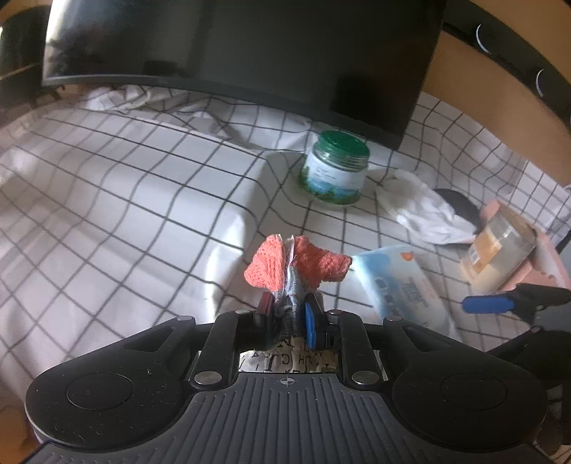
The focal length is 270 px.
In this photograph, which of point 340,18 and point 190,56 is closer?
point 340,18

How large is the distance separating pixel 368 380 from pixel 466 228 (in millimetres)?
362

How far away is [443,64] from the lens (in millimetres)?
325

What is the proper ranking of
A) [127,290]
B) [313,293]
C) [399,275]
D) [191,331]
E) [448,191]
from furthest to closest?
[448,191] → [399,275] → [127,290] → [313,293] → [191,331]

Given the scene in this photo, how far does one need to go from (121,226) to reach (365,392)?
0.826 feet

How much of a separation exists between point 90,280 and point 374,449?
233mm

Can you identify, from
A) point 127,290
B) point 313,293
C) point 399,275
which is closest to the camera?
point 313,293

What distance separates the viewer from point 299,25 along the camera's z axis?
250 millimetres

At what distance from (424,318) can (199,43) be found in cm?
43.4

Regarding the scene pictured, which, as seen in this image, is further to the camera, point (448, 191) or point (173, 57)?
point (448, 191)

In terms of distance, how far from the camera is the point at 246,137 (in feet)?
1.312

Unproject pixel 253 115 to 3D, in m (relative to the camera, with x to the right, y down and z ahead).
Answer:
(-0.055, -0.199, 0.404)

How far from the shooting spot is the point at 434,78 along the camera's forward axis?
0.346m

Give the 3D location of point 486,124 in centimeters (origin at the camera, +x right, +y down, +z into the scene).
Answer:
(37.6, -21.1, 36.3)

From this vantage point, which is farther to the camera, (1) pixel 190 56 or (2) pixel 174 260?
(1) pixel 190 56

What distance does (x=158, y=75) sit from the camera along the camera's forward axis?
0.318 metres

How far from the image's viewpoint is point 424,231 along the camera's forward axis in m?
0.334

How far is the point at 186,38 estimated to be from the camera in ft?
0.921

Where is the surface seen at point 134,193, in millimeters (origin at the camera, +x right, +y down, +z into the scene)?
(-153, -43, 232)

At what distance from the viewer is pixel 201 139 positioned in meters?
0.287

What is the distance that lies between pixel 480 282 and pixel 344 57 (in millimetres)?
333

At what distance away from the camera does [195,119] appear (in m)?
0.359

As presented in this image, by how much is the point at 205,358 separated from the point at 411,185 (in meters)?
0.388
